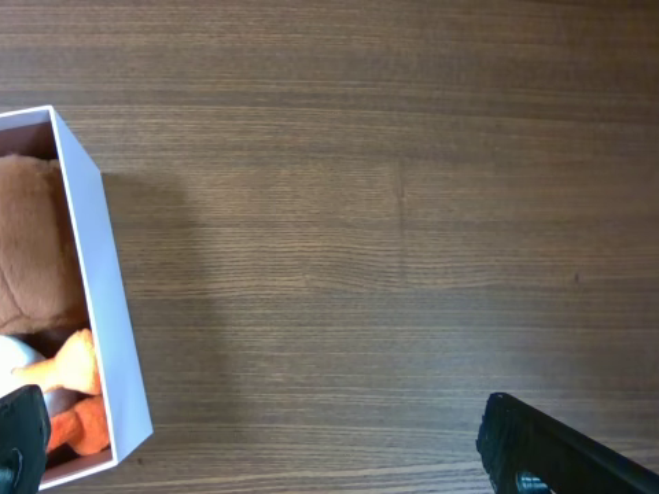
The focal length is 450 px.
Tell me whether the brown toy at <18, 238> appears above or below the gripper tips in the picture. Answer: above
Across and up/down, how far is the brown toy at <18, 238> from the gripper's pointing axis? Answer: 134 mm left, 22 mm down
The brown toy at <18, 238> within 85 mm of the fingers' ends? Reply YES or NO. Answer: NO
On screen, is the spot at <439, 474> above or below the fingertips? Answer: below
